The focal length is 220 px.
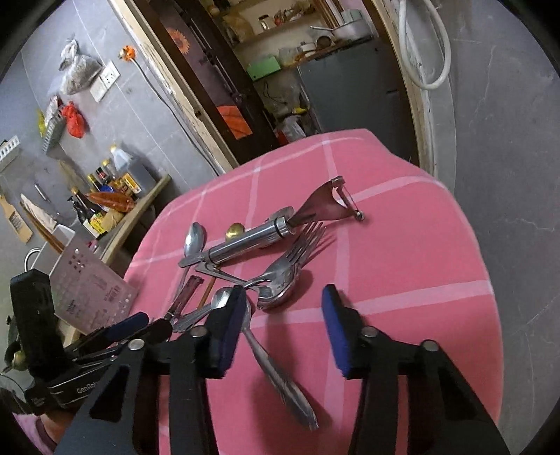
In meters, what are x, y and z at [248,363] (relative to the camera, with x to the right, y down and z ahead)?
(-0.021, 0.080, 0.117)

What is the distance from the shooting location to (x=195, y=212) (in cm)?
30.7

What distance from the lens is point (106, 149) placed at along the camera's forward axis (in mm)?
642

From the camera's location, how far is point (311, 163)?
0.770ft

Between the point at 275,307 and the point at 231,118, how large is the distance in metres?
1.428

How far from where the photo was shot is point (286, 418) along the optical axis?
0.082 metres

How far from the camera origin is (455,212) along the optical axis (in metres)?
0.116

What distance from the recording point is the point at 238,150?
781 mm

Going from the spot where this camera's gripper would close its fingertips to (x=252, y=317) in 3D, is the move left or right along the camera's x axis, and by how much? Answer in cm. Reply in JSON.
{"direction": "left", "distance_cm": 2.2}

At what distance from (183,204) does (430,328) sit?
382 mm

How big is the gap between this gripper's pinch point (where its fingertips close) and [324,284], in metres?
0.027

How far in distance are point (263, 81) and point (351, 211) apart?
1.855m

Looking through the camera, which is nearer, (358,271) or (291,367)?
(291,367)

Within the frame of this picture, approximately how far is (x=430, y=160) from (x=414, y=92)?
25.4cm

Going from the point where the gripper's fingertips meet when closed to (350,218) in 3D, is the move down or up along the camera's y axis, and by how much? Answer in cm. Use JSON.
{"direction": "up", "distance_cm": 5.1}

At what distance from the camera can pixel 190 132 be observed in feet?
2.039

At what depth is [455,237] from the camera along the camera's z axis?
10.4cm

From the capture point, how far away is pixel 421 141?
59.0 centimetres

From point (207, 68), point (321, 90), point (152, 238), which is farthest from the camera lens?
point (207, 68)

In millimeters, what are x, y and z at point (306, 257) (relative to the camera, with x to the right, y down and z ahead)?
(18, 16, 157)

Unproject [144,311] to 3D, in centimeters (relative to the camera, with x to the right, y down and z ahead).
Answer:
(-17.7, 9.7, 22.5)

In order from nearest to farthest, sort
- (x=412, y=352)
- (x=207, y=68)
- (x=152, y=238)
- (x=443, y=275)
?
(x=412, y=352), (x=443, y=275), (x=152, y=238), (x=207, y=68)

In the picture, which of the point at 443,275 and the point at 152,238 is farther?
the point at 152,238

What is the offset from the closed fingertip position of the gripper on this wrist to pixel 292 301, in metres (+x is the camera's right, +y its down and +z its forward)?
(0.006, 0.005, 0.005)

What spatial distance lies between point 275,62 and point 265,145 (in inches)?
28.40

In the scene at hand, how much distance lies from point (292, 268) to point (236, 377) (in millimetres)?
83
